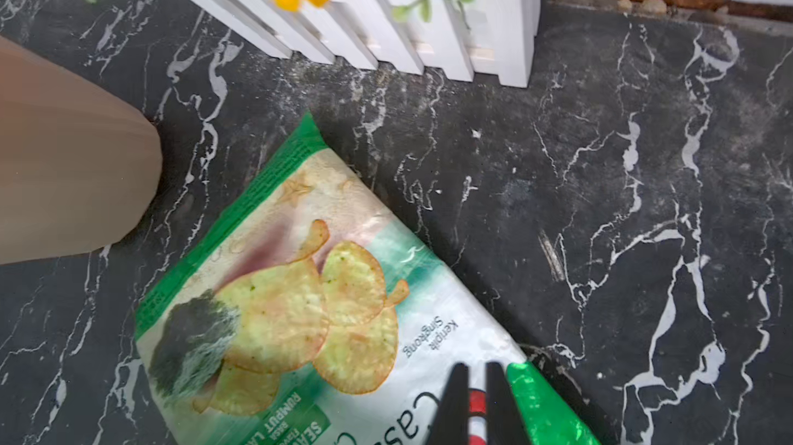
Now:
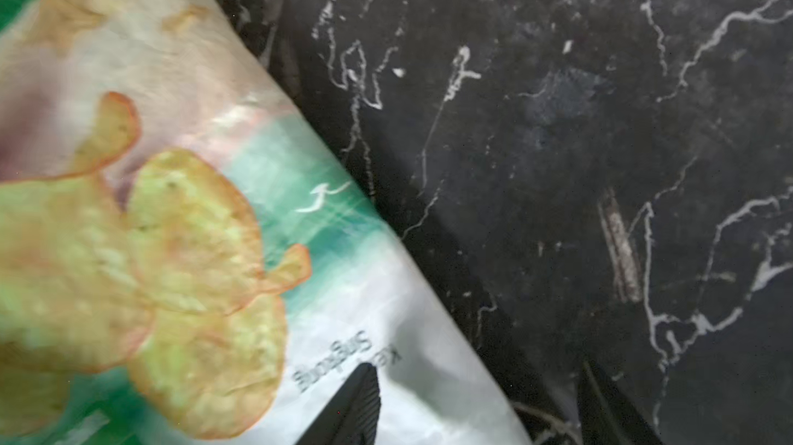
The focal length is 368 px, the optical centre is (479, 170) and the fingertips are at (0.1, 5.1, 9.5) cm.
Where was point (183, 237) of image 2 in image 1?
[347, 283]
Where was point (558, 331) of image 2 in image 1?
[530, 302]
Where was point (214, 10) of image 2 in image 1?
[356, 177]
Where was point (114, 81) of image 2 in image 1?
[317, 214]
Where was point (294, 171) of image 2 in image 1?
[399, 243]
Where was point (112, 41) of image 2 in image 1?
[316, 197]
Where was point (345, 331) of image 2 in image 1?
[428, 319]
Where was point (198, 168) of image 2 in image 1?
[355, 248]
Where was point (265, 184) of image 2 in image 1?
[386, 251]
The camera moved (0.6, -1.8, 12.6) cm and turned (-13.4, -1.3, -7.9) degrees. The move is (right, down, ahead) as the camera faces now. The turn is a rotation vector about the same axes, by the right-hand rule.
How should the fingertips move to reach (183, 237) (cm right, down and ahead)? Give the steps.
Match in image 1: (347, 283)
Lens distortion: small
Without the rotation = (347, 283) rotated by (13.4, 1.3, 7.9) degrees = (353, 176)
Parallax in x = 353 - 183 = 170 px
Pixels from centre = 353 - 479 = -126 px
Depth = (focal length * move right - pixels from centre * move ahead) / parallax = (368 * 0.6 - (-126) * 12.6) / 170 = (220.8 - (-1587.6)) / 170 = 1808.4 / 170 = 10.6 cm
Right of the camera = (x - centre x) * depth / focal length = (183 - 479) * 10.6 / 368 = -8.5 cm
Down from the camera = (y - centre y) * depth / focal length = (237 - 170) * 10.6 / 368 = 1.9 cm
From the fingertips = (right, down, depth) - fingertips = (-8.5, 1.9, 10.6) - (0.1, 5.1, 9.5) = (-8.6, -3.2, 1.1) cm
Between the fingers? no
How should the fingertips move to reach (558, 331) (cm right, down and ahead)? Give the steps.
Match in image 1: (530, 302)
Lens distortion: small
Without the rotation = (530, 302) rotated by (13.4, 1.3, 7.9) degrees = (524, 217)
Parallax in y = 217 - 331 = -114 px
Pixels from centre = 217 - 170 = 47 px
Depth = (focal length * move down - pixels from centre * move ahead) / parallax = (368 * (-1.8) - 47 * 12.6) / (-114) = (-662.4 - 592.2) / (-114) = -1254.6 / (-114) = 11.0 cm
Right of the camera ~ 2.4 cm
Down from the camera ~ 4.5 cm
From the fingertips = (right, down, depth) - fingertips = (2.4, 4.5, 11.0) - (0.1, 5.1, 9.5) = (2.3, -0.6, 1.5) cm
Between the fingers? no
